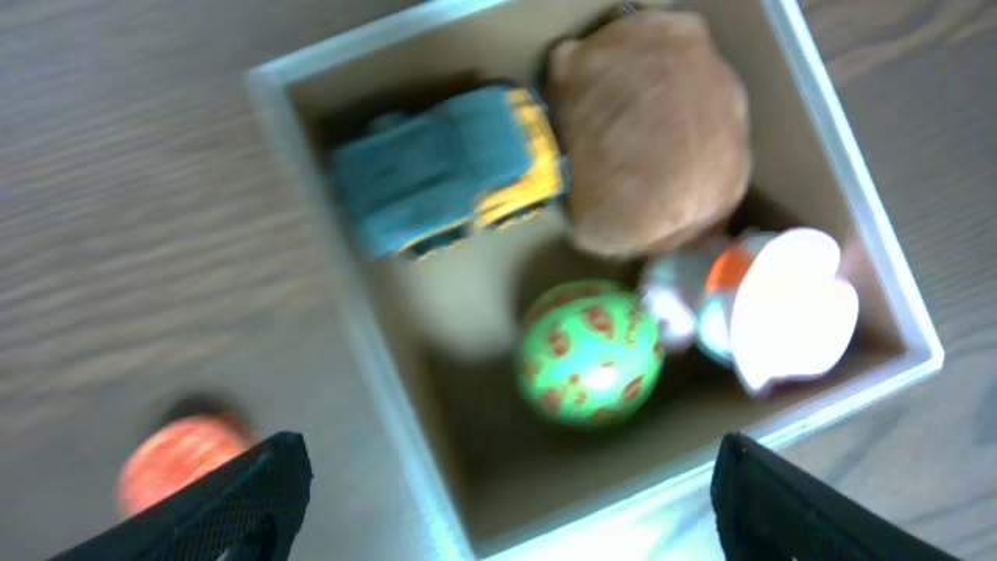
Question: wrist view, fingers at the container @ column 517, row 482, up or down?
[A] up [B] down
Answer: B

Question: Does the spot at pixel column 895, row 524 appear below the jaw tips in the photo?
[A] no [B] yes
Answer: B

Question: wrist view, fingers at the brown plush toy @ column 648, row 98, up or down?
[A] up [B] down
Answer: A

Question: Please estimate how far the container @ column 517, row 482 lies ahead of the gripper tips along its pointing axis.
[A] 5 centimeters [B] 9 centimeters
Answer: B

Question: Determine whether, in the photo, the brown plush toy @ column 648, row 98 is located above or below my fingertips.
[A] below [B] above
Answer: B

